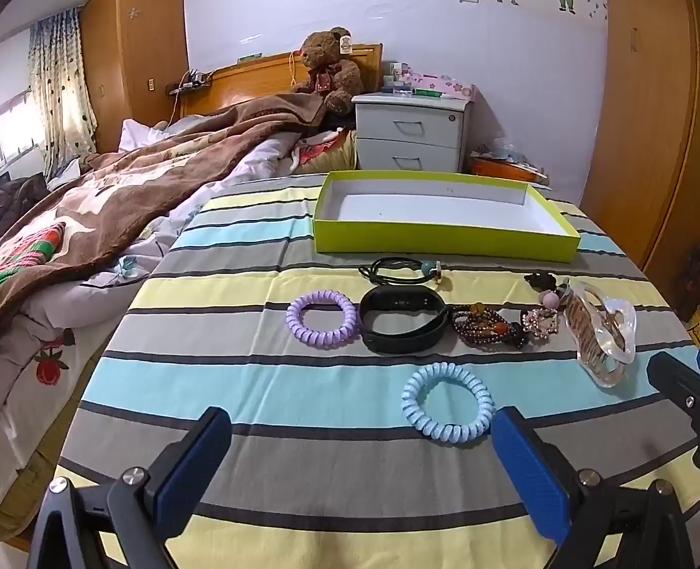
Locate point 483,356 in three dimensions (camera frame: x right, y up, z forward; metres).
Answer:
(0.089, -0.047, 0.193)

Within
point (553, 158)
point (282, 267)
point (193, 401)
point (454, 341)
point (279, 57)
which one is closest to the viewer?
point (193, 401)

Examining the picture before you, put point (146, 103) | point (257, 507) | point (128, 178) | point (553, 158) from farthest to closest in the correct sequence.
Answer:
point (146, 103) > point (553, 158) > point (128, 178) > point (257, 507)

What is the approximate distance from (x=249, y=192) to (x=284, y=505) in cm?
42.5

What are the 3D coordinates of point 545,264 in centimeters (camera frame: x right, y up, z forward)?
(20.0, 2.5, 27.8)

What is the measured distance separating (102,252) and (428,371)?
0.59m

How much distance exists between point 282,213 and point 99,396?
28.2cm

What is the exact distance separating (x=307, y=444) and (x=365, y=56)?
1575 millimetres

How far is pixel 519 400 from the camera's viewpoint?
0.536 feet

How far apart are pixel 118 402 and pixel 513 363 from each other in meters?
0.28

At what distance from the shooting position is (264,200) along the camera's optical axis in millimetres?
411

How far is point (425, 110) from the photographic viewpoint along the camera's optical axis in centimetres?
93.9

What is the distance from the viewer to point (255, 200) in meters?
0.42

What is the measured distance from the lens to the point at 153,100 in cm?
153.3

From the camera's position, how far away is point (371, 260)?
283mm

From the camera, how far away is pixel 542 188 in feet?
1.50

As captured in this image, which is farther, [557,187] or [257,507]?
[557,187]

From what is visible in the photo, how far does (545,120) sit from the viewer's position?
3.611 feet

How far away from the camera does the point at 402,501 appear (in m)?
0.12

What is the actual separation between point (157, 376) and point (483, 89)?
5.143 feet

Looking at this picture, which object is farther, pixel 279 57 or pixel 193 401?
pixel 279 57

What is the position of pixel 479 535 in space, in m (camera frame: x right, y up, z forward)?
(0.061, -0.117, 0.103)

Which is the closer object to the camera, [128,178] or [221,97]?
[128,178]
